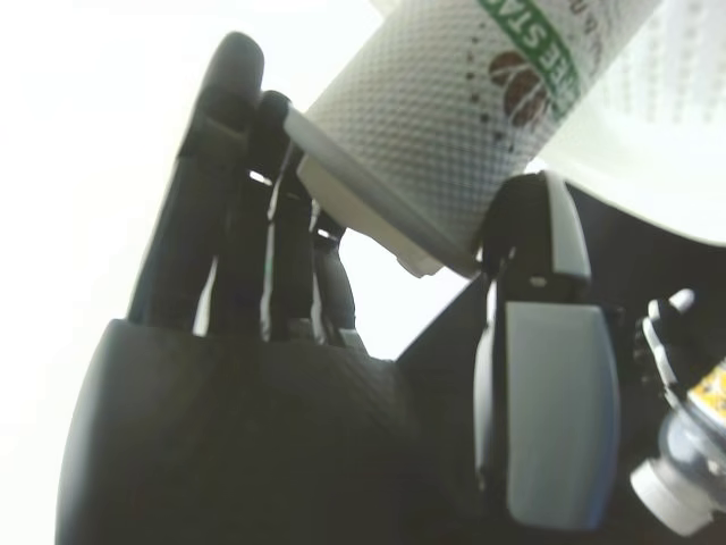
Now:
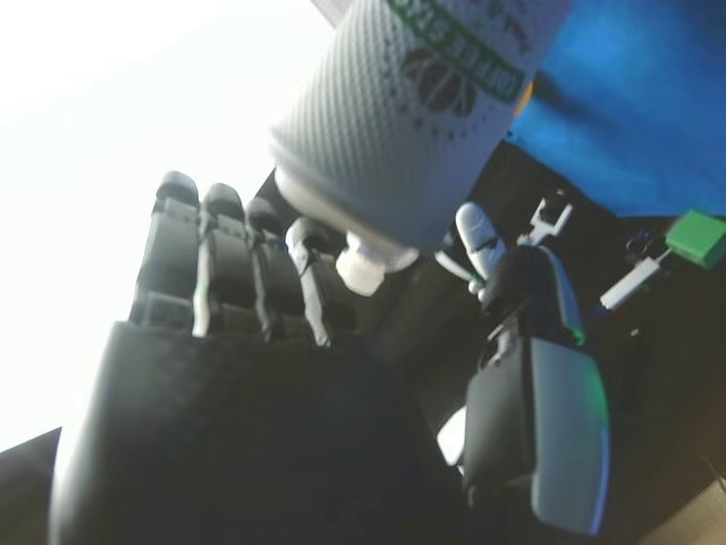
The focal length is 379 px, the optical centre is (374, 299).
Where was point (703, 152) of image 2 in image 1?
out of view
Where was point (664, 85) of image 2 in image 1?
out of view
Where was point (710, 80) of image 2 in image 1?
out of view
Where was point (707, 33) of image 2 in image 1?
out of view
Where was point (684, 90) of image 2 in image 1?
out of view
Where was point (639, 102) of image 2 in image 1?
out of view
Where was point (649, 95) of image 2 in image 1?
out of view
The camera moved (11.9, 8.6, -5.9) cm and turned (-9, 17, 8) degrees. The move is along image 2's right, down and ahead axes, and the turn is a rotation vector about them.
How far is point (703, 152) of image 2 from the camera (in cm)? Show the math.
Match in image 1: out of view, so can't triangulate
Depth ≈ 20.7 cm
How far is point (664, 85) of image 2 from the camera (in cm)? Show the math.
Match in image 1: out of view, so can't triangulate
Depth ≈ 17.6 cm
